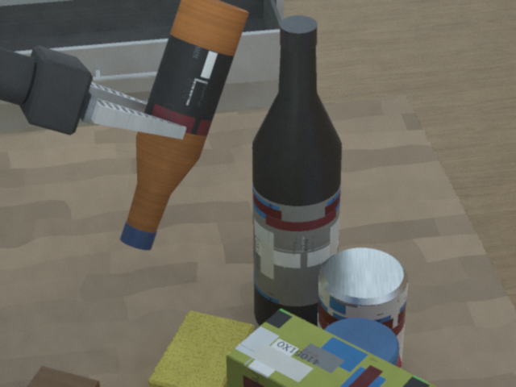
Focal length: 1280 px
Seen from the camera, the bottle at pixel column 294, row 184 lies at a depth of 105.8 centimetres.
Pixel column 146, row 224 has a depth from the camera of 114.7 centimetres.
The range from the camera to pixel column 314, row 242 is 109.6 centimetres.
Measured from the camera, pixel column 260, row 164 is 106.6 centimetres away.
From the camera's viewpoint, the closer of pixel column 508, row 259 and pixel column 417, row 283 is pixel column 417, row 283.
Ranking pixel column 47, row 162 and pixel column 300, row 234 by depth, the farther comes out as pixel column 47, row 162.
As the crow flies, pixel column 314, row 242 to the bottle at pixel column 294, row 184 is 6.5 centimetres.
